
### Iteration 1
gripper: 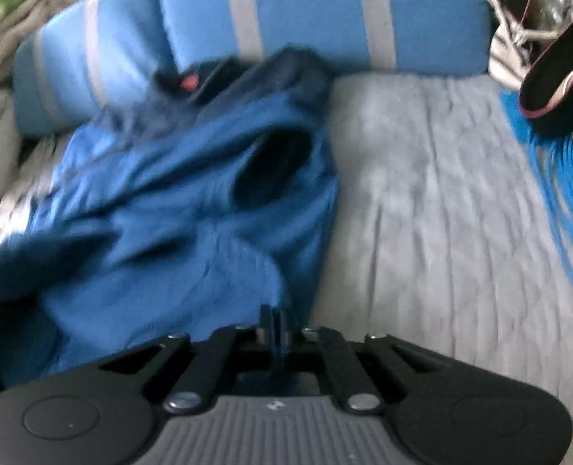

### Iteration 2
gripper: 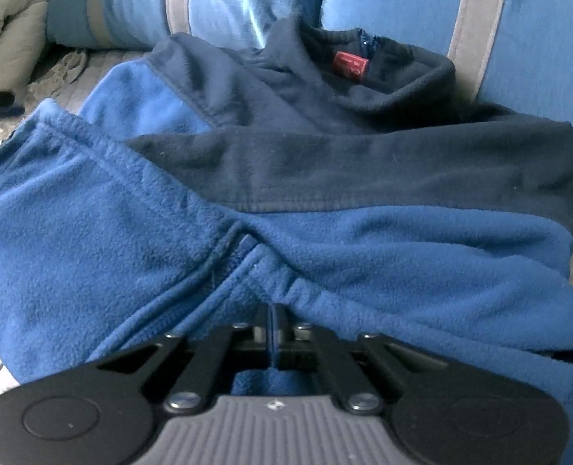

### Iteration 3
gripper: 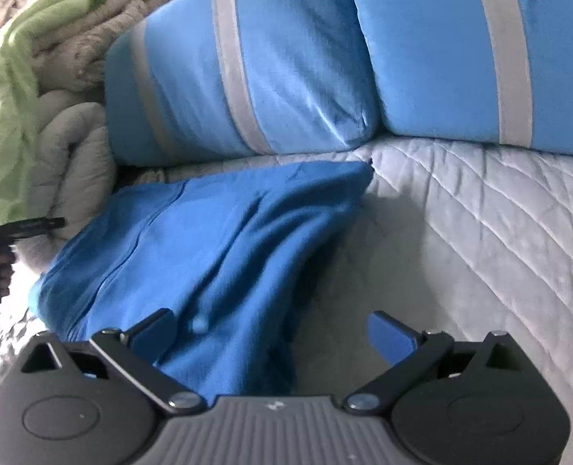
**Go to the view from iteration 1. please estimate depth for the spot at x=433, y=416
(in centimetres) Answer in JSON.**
{"answer_cm": 4.6}

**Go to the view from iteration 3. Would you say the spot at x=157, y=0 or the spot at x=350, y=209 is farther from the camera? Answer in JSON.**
{"answer": "spot at x=157, y=0"}

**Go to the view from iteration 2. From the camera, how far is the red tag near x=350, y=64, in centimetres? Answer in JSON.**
{"answer_cm": 26.5}

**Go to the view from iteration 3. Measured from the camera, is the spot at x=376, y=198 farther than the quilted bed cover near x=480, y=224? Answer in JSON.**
{"answer": true}

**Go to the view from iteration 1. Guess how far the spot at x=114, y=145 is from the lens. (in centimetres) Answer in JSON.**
{"answer_cm": 44.3}

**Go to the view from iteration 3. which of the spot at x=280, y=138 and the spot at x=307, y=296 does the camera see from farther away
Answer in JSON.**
{"answer": "spot at x=280, y=138"}

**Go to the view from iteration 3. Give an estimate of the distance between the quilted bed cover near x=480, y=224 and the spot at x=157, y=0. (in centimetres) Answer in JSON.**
{"answer_cm": 101.1}

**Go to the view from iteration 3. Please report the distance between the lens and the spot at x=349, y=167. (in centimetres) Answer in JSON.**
{"answer_cm": 29.5}

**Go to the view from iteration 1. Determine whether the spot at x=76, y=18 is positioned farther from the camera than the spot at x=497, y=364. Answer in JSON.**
{"answer": true}

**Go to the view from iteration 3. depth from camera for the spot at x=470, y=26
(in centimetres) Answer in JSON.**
{"answer_cm": 22.5}

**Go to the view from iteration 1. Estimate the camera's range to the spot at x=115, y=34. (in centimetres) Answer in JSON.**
{"answer_cm": 47.7}

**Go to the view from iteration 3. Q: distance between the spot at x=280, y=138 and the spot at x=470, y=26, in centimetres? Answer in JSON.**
{"answer_cm": 31.6}

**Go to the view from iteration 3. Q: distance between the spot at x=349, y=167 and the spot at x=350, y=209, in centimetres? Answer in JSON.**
{"answer_cm": 4.5}

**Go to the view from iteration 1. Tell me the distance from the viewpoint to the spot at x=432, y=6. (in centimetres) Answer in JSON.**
{"answer_cm": 32.7}

